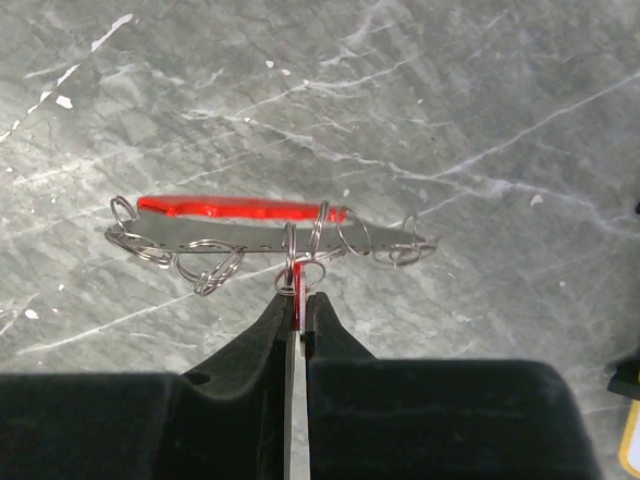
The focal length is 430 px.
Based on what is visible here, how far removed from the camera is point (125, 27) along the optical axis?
24.1cm

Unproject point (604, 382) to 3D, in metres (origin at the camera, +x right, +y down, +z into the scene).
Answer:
(0.253, 0.127, 0.374)

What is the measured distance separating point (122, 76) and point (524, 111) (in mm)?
256

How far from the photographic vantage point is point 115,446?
30mm

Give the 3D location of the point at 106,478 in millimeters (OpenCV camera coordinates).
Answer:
(-15, 16, 29)

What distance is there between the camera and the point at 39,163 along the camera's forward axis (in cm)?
25.7

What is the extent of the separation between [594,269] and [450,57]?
0.205m

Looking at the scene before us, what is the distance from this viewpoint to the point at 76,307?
0.287 meters

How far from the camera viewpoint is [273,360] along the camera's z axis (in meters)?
0.085

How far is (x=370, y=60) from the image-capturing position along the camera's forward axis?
264mm

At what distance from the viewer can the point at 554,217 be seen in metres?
0.316

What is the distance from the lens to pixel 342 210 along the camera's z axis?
0.946 ft

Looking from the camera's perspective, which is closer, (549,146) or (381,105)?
(381,105)

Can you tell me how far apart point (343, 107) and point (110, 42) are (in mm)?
140

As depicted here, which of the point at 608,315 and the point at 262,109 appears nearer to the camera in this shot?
the point at 262,109

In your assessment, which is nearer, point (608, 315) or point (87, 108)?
point (87, 108)

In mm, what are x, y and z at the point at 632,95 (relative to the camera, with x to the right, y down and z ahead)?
(217, -101, 294)

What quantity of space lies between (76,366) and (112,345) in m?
0.031

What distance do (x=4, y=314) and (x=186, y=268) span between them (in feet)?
0.406

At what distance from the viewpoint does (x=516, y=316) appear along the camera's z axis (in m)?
0.338

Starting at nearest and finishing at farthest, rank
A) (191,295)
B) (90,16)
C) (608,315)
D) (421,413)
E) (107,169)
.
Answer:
(421,413) → (90,16) → (107,169) → (191,295) → (608,315)

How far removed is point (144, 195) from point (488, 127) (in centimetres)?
23.0

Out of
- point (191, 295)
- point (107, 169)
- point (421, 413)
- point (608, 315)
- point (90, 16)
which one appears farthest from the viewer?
point (608, 315)
